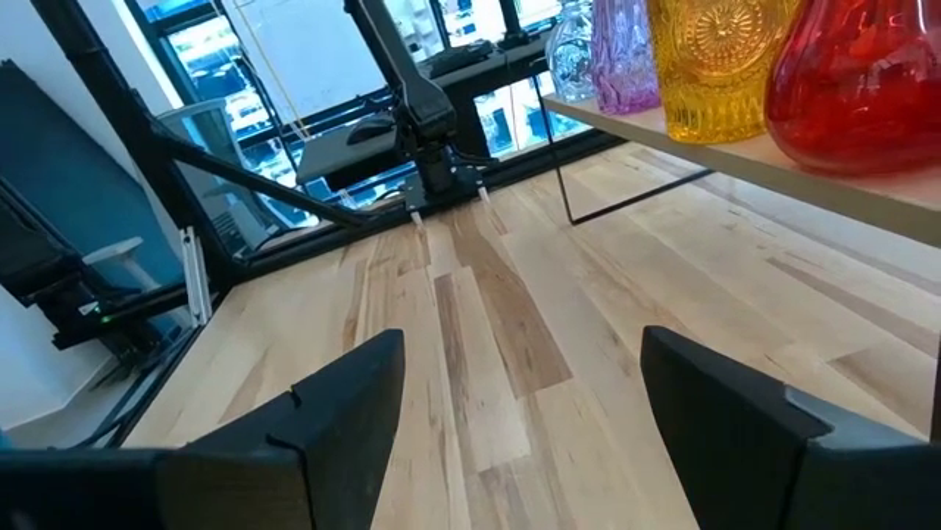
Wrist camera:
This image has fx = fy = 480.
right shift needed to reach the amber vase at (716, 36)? yes
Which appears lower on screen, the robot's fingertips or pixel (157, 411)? pixel (157, 411)
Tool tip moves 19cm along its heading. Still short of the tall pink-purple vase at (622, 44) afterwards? yes
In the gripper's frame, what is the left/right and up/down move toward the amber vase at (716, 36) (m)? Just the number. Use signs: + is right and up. (0.090, 0.077)
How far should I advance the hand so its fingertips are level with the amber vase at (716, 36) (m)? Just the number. 0.128
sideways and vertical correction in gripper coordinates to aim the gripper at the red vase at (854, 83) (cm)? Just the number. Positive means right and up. (10.5, 5.8)
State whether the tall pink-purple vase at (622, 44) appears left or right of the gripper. right
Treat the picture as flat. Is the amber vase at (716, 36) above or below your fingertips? above
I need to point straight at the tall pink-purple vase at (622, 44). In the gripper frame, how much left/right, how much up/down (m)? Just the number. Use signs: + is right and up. (0.083, 0.083)
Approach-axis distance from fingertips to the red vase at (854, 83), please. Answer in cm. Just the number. 6.1
